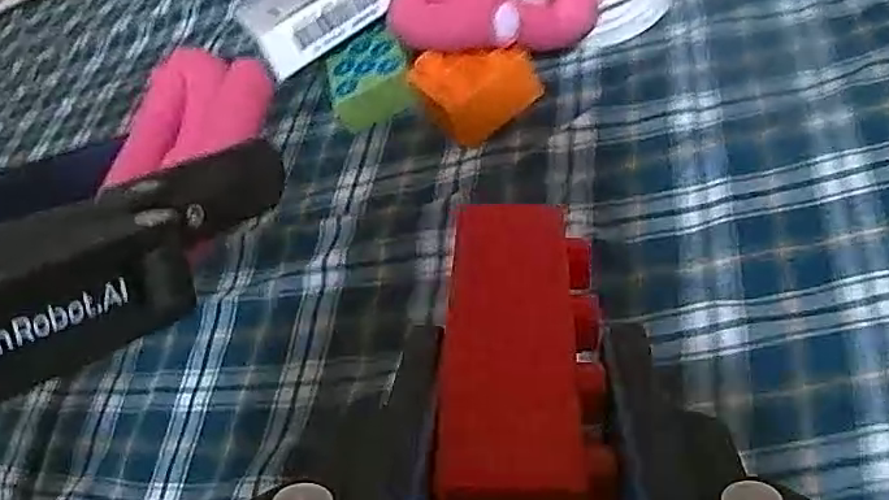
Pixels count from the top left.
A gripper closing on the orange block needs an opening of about 3.7 cm.
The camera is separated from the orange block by 25.0 cm.
